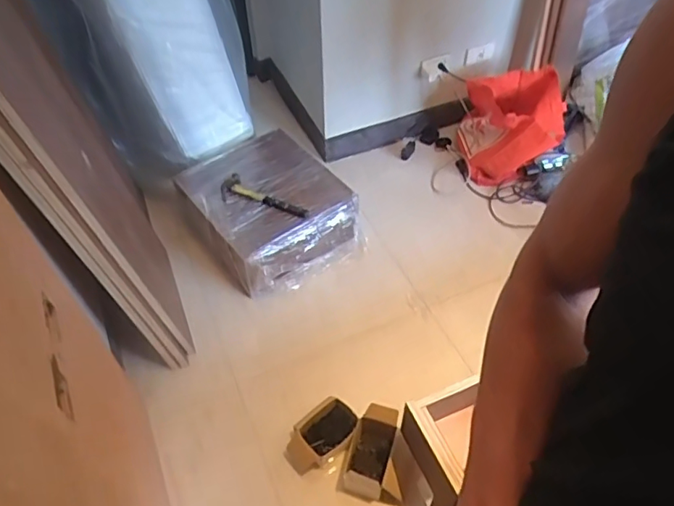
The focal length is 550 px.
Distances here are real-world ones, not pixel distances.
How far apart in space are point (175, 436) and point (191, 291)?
1.325 ft

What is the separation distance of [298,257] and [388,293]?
341 millimetres

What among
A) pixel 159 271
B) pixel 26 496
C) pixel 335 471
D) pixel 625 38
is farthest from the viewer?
pixel 625 38

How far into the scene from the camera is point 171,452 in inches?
57.14

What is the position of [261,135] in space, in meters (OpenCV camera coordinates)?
(-0.257, -0.399, 1.865)

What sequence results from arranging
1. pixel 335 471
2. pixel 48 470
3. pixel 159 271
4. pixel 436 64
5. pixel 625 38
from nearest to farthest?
pixel 48 470 < pixel 335 471 < pixel 159 271 < pixel 436 64 < pixel 625 38

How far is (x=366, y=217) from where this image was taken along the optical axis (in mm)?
1806

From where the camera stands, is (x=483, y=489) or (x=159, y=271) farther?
(x=159, y=271)

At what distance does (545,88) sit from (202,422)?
143.1 centimetres

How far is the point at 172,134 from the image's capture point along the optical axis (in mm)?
1996

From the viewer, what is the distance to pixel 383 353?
1.655 m

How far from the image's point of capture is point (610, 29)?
1911 mm

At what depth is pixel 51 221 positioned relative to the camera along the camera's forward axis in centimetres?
103.3

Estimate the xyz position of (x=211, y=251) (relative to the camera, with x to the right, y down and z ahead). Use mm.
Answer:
(-402, -3, 1761)

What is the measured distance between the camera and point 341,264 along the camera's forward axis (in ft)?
5.825

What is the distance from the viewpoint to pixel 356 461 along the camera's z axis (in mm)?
1364

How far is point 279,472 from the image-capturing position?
1.465 metres

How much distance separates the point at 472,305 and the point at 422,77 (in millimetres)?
760

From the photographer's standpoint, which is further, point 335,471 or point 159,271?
point 159,271

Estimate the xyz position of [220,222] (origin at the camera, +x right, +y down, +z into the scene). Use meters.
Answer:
(-0.352, -0.091, 1.664)

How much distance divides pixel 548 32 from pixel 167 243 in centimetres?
133.1

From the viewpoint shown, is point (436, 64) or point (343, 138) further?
point (343, 138)

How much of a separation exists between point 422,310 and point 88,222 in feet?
3.244
